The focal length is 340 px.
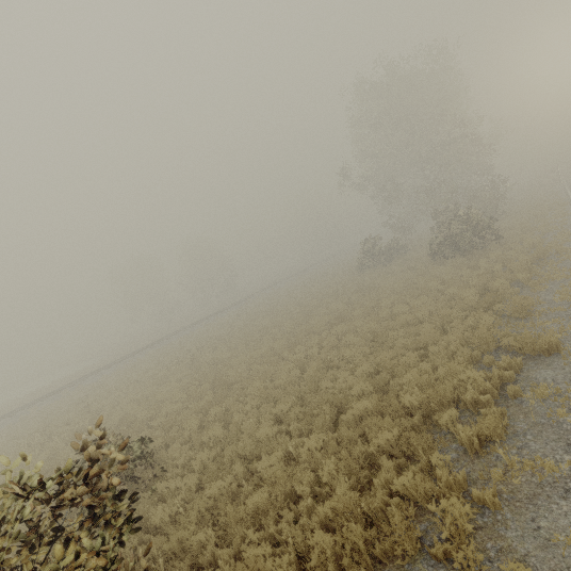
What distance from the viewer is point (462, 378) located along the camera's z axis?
7.99 metres

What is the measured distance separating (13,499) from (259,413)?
7.82 metres

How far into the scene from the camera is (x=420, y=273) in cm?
2085

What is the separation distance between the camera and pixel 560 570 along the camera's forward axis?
4.16 meters

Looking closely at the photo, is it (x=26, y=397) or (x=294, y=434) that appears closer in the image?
(x=294, y=434)

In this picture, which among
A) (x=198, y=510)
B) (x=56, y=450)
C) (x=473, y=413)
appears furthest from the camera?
(x=56, y=450)

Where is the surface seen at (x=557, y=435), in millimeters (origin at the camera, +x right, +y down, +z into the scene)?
(4638, 2540, 5996)

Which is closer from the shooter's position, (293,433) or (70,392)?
(293,433)

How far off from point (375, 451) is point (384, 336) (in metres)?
5.89

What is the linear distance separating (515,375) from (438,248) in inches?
626

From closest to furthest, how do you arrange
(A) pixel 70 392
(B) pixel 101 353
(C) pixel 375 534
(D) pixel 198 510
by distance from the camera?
(C) pixel 375 534 → (D) pixel 198 510 → (A) pixel 70 392 → (B) pixel 101 353

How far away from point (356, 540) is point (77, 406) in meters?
22.0

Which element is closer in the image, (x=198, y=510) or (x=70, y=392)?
(x=198, y=510)

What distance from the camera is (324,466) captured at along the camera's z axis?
6.89m

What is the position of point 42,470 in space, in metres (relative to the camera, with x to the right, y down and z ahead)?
(-9.13, 6.90, 13.06)

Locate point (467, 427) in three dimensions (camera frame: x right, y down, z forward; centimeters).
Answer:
(330, 257, 637)

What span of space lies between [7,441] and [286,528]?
20729mm

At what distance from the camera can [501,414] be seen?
6903 millimetres

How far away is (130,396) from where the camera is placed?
19.4 m
